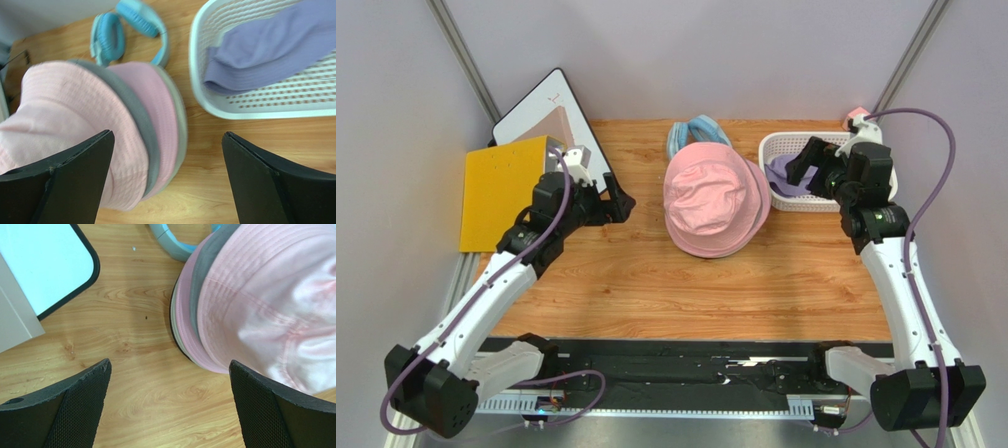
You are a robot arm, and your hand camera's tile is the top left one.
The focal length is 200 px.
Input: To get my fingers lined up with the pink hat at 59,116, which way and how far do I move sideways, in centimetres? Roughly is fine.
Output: Left: 12 centimetres
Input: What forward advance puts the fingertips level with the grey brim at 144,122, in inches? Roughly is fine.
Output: About 3 inches
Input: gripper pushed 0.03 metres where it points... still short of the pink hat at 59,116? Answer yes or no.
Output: Yes
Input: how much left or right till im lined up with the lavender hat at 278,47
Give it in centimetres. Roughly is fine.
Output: Right: 19 centimetres
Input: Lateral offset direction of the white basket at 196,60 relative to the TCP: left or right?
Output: Right
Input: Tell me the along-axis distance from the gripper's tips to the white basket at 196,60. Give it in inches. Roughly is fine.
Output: About 9 inches
